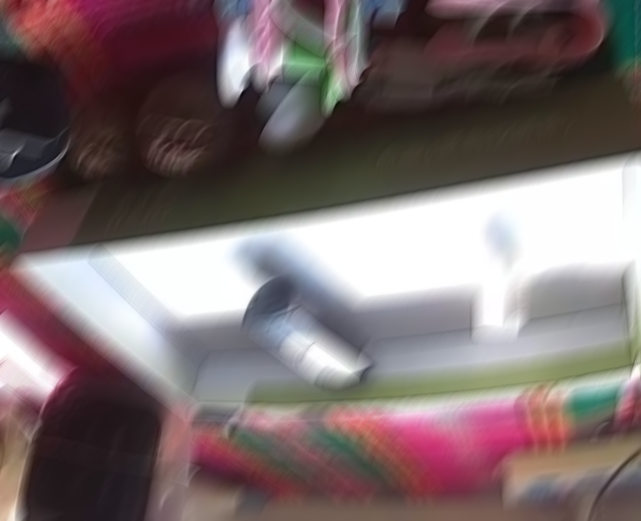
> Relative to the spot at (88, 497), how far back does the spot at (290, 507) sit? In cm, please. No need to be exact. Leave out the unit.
28
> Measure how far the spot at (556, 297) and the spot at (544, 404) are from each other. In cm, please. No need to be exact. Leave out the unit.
13
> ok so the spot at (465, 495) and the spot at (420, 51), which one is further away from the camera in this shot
spot at (465, 495)
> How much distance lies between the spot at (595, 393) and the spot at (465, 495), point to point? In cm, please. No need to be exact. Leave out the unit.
26
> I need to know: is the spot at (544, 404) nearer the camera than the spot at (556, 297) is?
no
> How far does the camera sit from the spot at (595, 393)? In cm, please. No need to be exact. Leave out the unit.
35
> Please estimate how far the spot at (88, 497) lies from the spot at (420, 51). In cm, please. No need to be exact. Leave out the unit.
34
